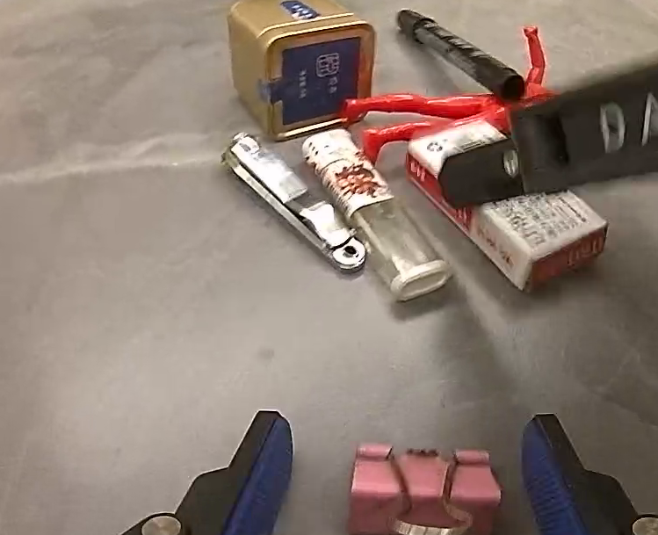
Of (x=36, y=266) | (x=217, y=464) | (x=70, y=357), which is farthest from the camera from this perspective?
(x=36, y=266)

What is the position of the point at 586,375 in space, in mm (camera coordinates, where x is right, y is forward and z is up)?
(74, 141, -31)

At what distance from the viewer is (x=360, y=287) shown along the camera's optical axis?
0.544 feet

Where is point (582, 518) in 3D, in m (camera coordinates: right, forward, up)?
(0.039, 0.072, -0.040)

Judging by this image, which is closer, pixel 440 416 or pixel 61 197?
pixel 440 416

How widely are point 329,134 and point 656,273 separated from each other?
13.4 cm

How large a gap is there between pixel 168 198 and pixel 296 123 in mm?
61

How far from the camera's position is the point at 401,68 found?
0.273m

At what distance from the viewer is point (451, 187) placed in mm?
155

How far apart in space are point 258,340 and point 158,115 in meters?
0.143

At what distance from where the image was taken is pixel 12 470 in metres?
0.123

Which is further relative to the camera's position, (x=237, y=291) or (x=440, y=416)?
(x=237, y=291)

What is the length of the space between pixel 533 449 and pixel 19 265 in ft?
0.582

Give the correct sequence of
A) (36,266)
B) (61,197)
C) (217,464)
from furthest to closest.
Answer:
(61,197) > (36,266) > (217,464)

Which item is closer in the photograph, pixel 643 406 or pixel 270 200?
pixel 643 406

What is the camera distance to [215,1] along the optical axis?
1.181 feet

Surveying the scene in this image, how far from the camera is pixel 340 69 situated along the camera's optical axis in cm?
21.0

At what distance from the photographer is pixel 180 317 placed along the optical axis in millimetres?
159

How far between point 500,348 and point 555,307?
26mm

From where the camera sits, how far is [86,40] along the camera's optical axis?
0.322 m

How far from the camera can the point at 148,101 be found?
0.253 meters

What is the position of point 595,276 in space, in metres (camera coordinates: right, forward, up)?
(0.090, 0.168, -0.003)

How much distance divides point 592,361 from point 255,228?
0.388ft
